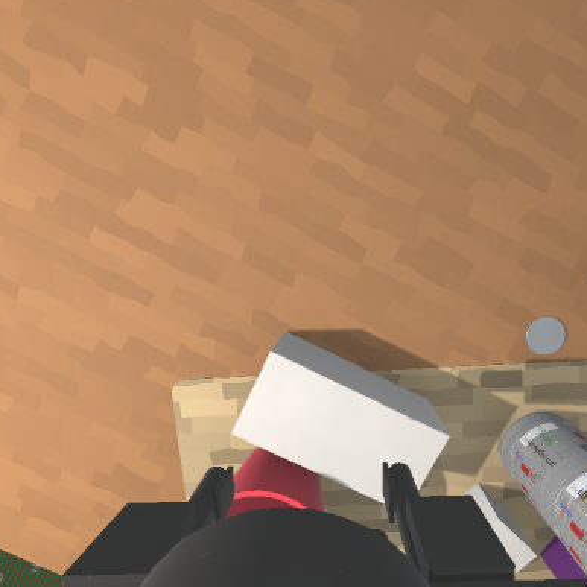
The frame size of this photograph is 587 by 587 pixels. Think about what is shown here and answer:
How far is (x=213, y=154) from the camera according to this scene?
25.0 centimetres

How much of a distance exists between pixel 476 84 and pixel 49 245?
11.25 inches

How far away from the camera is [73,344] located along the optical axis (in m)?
0.28

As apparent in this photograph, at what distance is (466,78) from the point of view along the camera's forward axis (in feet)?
0.74

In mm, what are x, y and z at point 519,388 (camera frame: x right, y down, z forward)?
(154, 65, 236)

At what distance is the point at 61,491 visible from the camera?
0.29 meters

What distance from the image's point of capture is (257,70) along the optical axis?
24.2cm

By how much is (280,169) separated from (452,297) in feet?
0.45

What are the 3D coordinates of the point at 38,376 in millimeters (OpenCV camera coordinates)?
(-172, 59, 282)

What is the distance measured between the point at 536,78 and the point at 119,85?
0.25 m

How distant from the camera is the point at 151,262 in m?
0.26

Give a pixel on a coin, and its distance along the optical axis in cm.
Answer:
(545, 335), 23.0 cm

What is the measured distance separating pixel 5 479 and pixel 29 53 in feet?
0.93

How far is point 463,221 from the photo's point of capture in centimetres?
23.3

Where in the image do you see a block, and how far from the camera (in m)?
(339, 418), 0.200 m

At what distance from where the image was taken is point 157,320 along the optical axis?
266 millimetres
